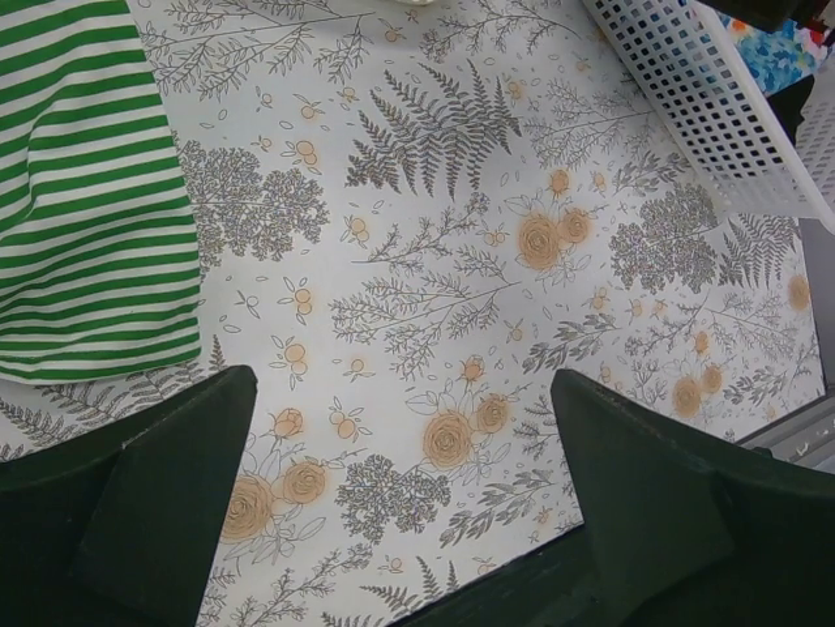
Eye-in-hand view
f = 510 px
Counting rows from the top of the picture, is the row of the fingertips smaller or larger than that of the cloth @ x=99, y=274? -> larger
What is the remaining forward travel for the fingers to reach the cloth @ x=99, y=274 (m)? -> 0.094 m
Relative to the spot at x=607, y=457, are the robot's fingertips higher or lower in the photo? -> higher
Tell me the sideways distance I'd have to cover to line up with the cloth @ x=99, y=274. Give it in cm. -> left: 15.2 cm
